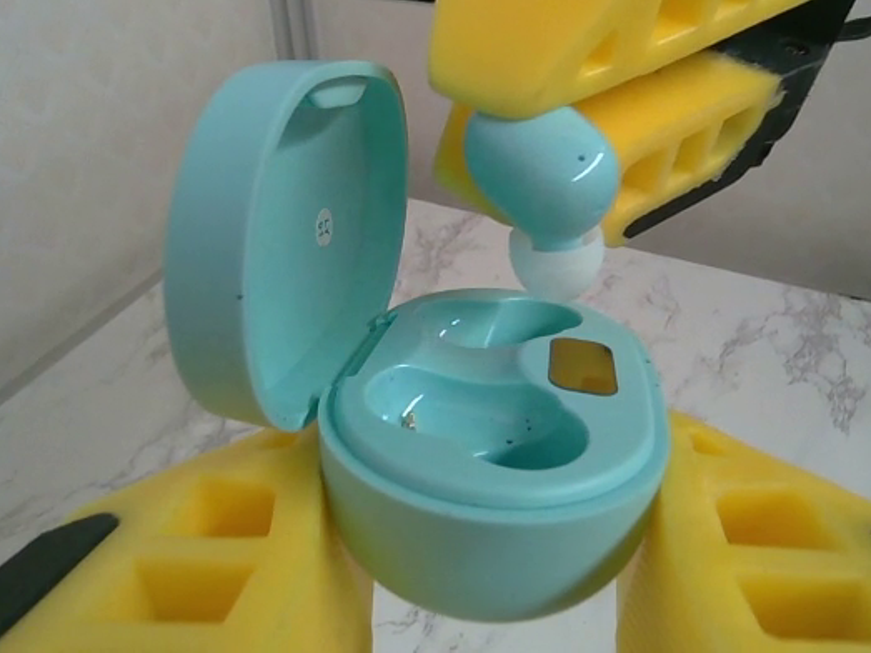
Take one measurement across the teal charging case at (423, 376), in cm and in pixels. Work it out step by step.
Real size ≈ 5.9 cm
Edges: (193, 130), (612, 578)
Apparent size = √((612 − 193)² + (578 − 130)²) = 613 px
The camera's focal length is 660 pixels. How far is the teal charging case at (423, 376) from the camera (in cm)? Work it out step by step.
Distance from the camera = focal length × real size ÷ apparent size = 660 × 5.9 ÷ 613 = 6.4 cm
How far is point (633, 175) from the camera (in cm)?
10.4
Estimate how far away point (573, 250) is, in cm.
8.0
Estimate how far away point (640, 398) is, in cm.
7.6
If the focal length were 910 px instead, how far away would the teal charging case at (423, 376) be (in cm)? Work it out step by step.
Distance from the camera = focal length × real size ÷ apparent size = 910 × 5.9 ÷ 613 = 8.8 cm
